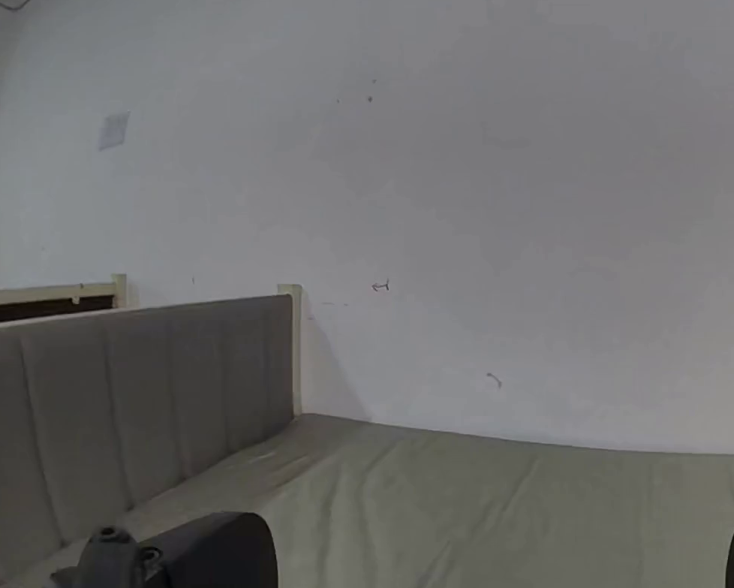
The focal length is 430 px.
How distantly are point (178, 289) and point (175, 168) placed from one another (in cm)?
43.5

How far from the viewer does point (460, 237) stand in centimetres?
109.7

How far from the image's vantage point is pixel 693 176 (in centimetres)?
84.0

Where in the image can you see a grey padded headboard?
[77, 429]

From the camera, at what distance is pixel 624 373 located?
936 millimetres

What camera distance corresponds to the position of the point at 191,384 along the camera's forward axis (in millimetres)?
880

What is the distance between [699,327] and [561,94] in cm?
72.7

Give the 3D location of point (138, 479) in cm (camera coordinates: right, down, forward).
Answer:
(-46.1, 33.0, 71.6)

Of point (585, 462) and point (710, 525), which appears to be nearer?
point (710, 525)

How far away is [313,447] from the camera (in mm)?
1031

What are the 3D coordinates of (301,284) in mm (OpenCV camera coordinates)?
(-199, -28, 1292)

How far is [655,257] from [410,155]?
2.329 feet

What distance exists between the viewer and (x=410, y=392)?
117.0 centimetres

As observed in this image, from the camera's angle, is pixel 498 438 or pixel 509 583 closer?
pixel 509 583

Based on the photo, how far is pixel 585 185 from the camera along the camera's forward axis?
0.961 meters

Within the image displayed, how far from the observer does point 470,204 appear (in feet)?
3.553

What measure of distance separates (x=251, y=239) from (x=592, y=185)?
3.339 feet

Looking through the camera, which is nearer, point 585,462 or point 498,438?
point 585,462
